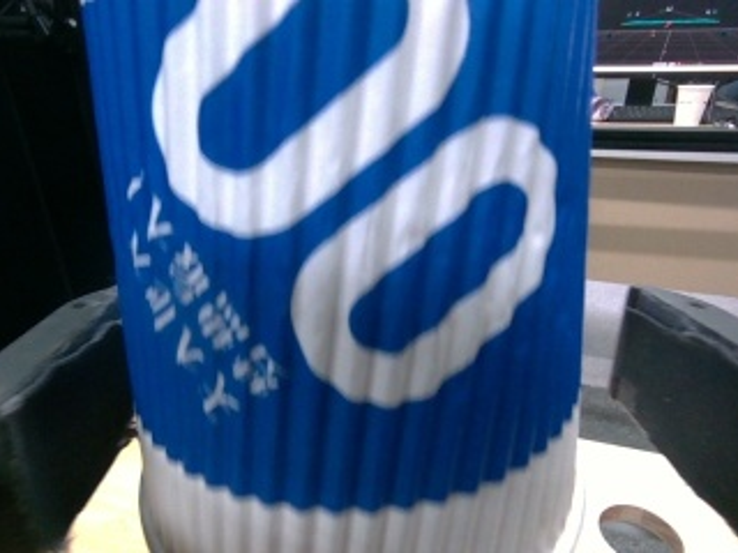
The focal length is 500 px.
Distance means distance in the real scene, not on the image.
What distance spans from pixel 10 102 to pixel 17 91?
30 millimetres

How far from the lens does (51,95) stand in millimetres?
1100

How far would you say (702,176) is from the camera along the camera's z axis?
4.165ft

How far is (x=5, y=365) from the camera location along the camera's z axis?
64 millimetres

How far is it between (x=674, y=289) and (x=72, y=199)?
1.589 meters

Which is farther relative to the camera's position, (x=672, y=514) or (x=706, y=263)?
(x=706, y=263)

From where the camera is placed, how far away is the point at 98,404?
2.91 inches

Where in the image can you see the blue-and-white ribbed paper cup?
[347, 263]

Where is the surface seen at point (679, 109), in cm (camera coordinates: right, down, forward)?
(78.3, -42.4, 131.3)

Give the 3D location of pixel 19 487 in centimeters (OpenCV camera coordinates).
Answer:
(-4.4, 2.6, 5.9)

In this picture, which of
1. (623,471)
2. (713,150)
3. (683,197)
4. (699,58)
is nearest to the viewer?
(623,471)

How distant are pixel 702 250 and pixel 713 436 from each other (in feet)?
4.906

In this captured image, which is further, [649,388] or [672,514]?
[672,514]

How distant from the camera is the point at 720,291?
4.458 ft

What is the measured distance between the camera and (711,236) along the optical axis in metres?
1.317

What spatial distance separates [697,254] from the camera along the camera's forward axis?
1.342m

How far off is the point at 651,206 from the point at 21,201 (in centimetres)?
153.4

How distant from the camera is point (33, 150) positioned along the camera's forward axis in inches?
43.01
